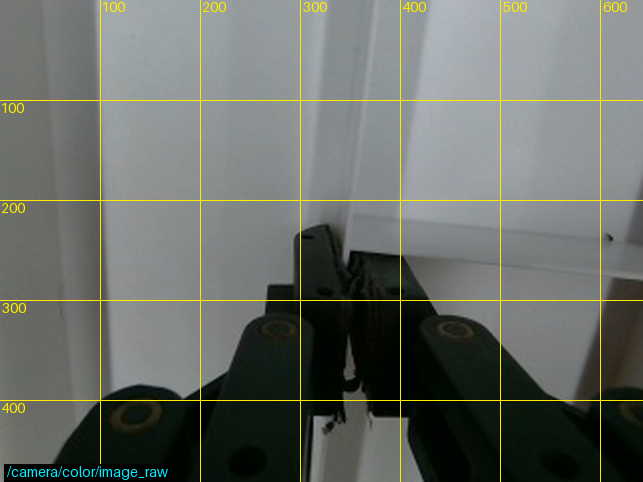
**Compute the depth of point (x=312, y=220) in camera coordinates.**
143 millimeters

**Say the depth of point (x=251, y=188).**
142 millimeters

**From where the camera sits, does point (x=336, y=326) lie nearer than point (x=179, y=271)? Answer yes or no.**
yes

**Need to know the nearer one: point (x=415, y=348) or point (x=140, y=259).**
point (x=415, y=348)

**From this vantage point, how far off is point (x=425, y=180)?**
139 millimeters

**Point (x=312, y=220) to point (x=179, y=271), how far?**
55 millimeters

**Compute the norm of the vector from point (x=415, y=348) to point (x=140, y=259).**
118 millimeters

